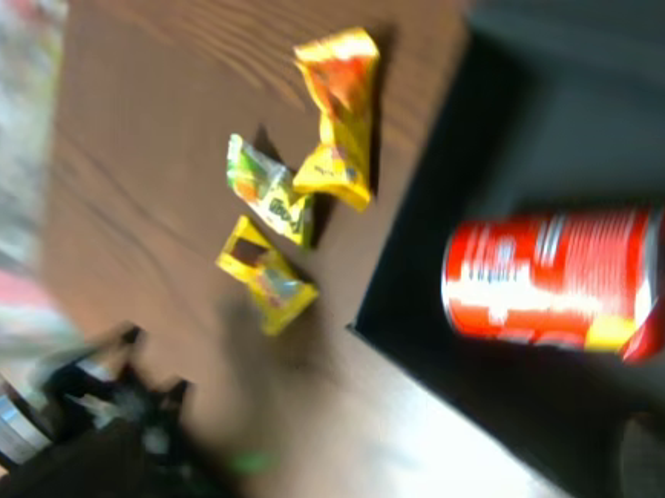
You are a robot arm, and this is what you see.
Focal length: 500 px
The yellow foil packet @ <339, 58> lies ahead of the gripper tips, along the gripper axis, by 32.2 cm.
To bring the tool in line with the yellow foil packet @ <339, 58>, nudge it left.
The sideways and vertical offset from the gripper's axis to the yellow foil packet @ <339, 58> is 2.7 cm left and 6.3 cm up.
